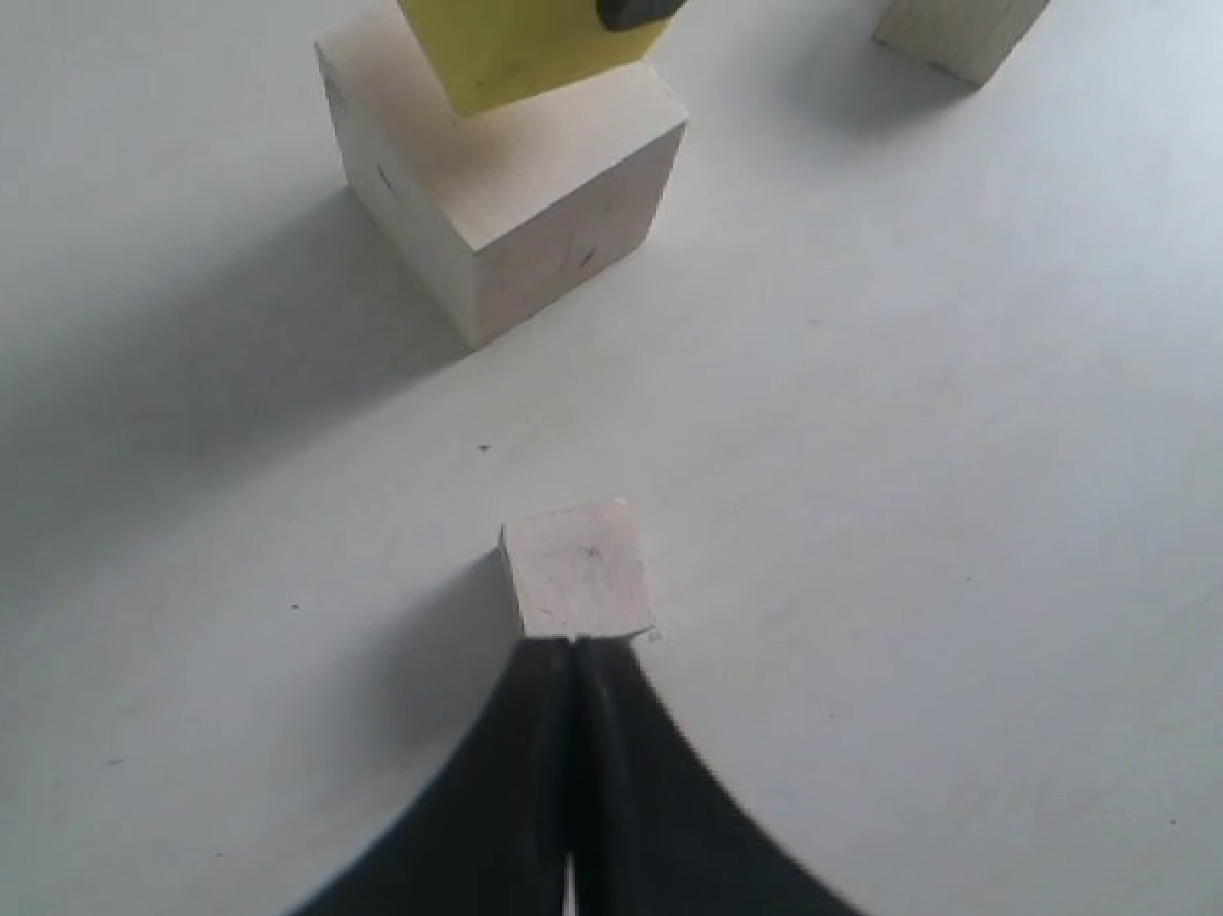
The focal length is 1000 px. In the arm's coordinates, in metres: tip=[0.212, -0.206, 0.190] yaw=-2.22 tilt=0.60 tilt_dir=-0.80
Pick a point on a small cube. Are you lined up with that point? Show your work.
Small cube: at (579, 571)
Where the gripper would land if lowered vertically: (509, 698)
Gap right in the image ≈ 0.019 m
Gap up in the image ≈ 0.037 m
Image right, in the arm's axes = (cos(yaw), sin(yaw)) = (cos(-2.22), sin(-2.22)) = (-0.605, -0.797)
Image up, in the arm's axes = (-sin(yaw), cos(yaw)) = (0.797, -0.605)
Move = gap right × image right + gap up × image up = 0.019 × (-0.605, -0.797) + 0.037 × (0.797, -0.605) = (0.018, -0.038) m
Goal = tip + move = (0.212, -0.206) + (0.018, -0.038) = (0.230, -0.244) m
Distance to move = √(0.018² + (-0.038)²) = 0.042 m
Lined up (within 0.02 m)? 0.042 ≥ 0.02, so no
